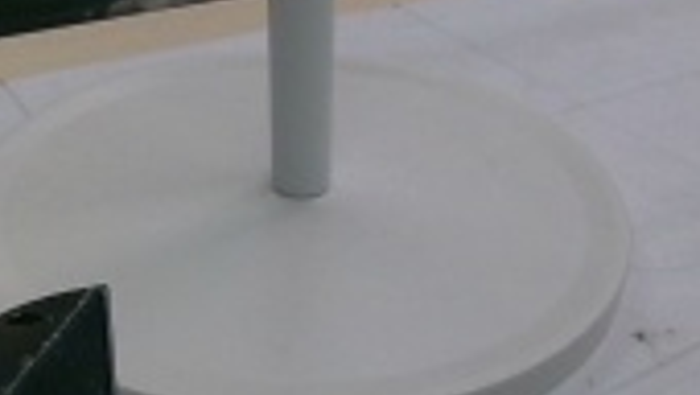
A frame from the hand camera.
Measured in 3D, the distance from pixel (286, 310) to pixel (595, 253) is 98 mm.
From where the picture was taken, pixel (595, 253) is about 272 mm away.
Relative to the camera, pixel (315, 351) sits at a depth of 227 mm.
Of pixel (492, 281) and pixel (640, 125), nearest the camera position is pixel (492, 281).
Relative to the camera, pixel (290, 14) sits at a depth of 257 mm.
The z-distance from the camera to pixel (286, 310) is 240 mm.
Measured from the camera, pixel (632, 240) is 279 mm away.
